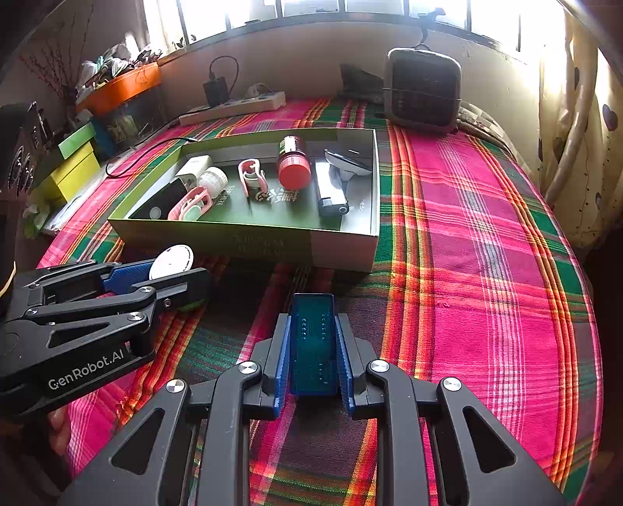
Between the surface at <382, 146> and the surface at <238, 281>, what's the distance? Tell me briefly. Straight-line distance, the surface at <382, 146> to the surface at <238, 281>: 236 mm.
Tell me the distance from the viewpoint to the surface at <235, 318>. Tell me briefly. The surface at <235, 318> has a depth from the camera of 139 mm.
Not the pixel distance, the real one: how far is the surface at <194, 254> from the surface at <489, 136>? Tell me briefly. Going straight from the surface at <194, 254> to the surface at <489, 136> covers 473 mm.
